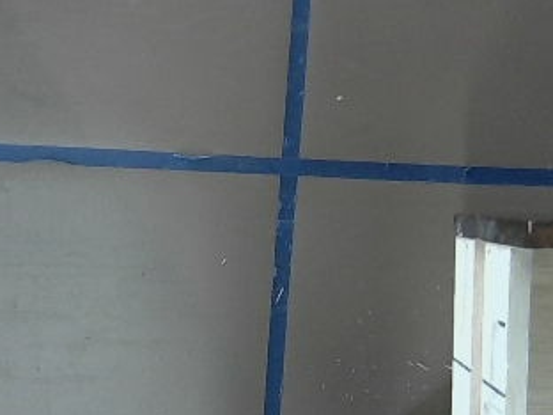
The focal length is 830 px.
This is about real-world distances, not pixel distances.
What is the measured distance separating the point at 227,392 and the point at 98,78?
191mm

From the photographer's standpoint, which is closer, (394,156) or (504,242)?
(504,242)

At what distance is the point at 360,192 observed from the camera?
1.537ft

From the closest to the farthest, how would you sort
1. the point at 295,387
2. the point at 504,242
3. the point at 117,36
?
the point at 504,242
the point at 117,36
the point at 295,387

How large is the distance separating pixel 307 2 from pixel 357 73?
0.046 meters

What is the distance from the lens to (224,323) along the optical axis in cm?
46.9

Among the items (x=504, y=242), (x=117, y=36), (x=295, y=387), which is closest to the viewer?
(x=504, y=242)

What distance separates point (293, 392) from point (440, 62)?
201mm

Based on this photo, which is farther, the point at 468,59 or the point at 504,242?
the point at 468,59

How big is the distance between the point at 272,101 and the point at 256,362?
14.7 centimetres

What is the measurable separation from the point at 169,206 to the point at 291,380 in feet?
0.403

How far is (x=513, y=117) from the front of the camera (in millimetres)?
473

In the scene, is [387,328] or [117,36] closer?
[117,36]

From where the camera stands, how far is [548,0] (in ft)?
1.534

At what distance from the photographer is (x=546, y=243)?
0.943 ft

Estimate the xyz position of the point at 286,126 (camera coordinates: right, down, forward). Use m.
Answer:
(0.005, -0.044, 0.461)

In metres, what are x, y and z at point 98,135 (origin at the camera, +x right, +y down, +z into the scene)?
(-0.097, -0.039, 0.451)

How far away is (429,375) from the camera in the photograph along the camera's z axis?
48.4 centimetres

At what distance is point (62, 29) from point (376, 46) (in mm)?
168

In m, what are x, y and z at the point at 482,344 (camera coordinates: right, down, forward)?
(0.085, 0.057, 0.345)

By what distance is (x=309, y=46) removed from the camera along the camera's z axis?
45.7 cm

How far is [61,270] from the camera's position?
1.498 ft

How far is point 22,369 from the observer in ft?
1.510
